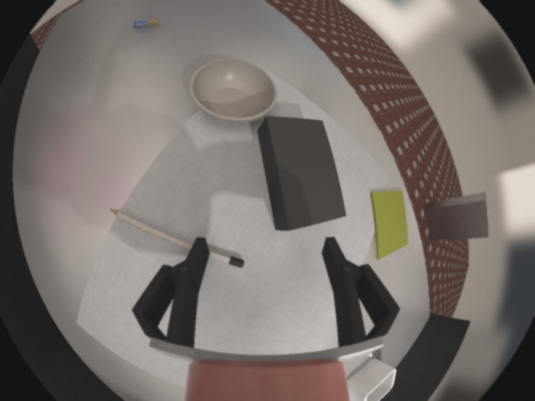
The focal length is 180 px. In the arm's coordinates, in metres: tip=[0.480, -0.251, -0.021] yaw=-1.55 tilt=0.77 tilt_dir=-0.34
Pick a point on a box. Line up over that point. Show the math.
Box: at (299, 172)
Where the gripper would land if lowered straight down: (253, 243)
Error right in the picture ≈ 0.034 m
Error up in the picture ≈ 0.063 m
Picture right, in the arm's axes = (cos(yaw), sin(yaw)) = (cos(-1.55), sin(-1.55)) = (0.021, -1.000)
Picture up, in the arm's axes = (-sin(yaw), cos(yaw)) = (1.000, 0.021)
Move = error right * picture right + error up * picture up = 0.034 * (0.021, -1.000) + 0.063 * (1.000, 0.021) = (0.064, -0.033) m
Goal = tip + move = (0.480, -0.251) + (0.064, -0.033) = (0.544, -0.284) m
Length of the move = sqrt(0.064^2 + (-0.033)^2) = 0.072 m
Lined up already (within 0.02 m)? 0.072 >= 0.02, so no
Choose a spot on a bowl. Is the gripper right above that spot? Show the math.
Bowl: at (233, 91)
Where the gripper would land if lowered straight down: (253, 243)
Error right in the picture ≈ -0.028 m
Error up in the picture ≈ 0.168 m
Picture right, in the arm's axes = (cos(yaw), sin(yaw)) = (cos(-1.55), sin(-1.55)) = (0.021, -1.000)
Picture up, in the arm's axes = (-sin(yaw), cos(yaw)) = (1.000, 0.021)
Move = error right * picture right + error up * picture up = -0.028 * (0.021, -1.000) + 0.168 * (1.000, 0.021) = (0.167, 0.032) m
Goal = tip + move = (0.480, -0.251) + (0.167, 0.032) = (0.647, -0.219) m
Length of the move = sqrt(0.167^2 + 0.032^2) = 0.170 m
Lined up (within 0.02 m)? 0.170 >= 0.02, so no
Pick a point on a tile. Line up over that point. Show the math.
Tile: at (389, 221)
Where the gripper would land if lowered straight down: (253, 243)
Error right in the picture ≈ 0.211 m
Error up in the picture ≈ 0.016 m
Picture right, in the arm's axes = (cos(yaw), sin(yaw)) = (cos(-1.55), sin(-1.55)) = (0.021, -1.000)
Picture up, in the arm's axes = (-sin(yaw), cos(yaw)) = (1.000, 0.021)
Move = error right * picture right + error up * picture up = 0.211 * (0.021, -1.000) + 0.016 * (1.000, 0.021) = (0.020, -0.211) m
Goal = tip + move = (0.480, -0.251) + (0.020, -0.211) = (0.500, -0.462) m
Length of the move = sqrt(0.020^2 + (-0.211)^2) = 0.212 m
Lined up already (within 0.02 m)? 0.212 >= 0.02, so no
